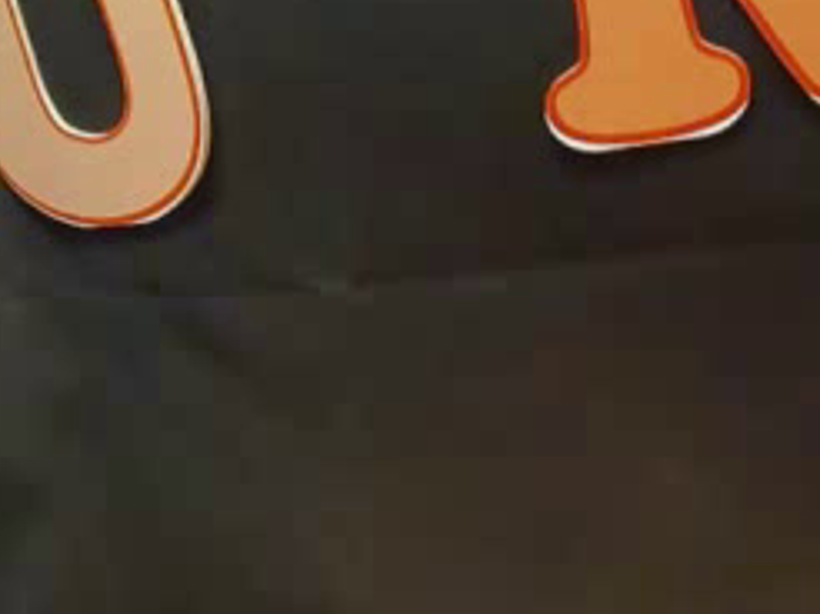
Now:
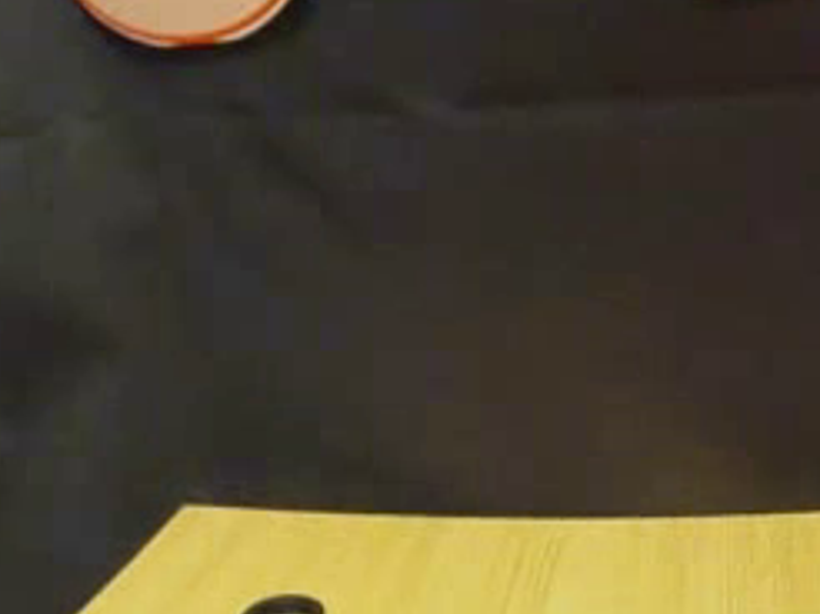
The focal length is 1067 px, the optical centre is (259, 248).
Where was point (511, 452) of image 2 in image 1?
[431, 596]
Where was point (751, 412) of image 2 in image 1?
[658, 548]
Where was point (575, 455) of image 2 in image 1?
[492, 596]
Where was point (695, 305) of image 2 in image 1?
[594, 452]
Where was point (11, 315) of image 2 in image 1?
out of view
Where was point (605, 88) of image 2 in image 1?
[492, 253]
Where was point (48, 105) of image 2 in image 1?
out of view
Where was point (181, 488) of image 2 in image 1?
out of view
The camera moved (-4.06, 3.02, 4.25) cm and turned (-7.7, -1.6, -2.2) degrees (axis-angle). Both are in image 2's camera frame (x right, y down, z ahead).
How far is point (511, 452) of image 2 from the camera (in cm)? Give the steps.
Same point in image 1: (431, 596)
Lens distortion: too large to triangulate
Depth by eye ≈ 73.1 cm
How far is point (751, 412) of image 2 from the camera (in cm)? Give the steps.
Same point in image 1: (658, 548)
Lens distortion: too large to triangulate
Depth by eye ≈ 64.6 cm
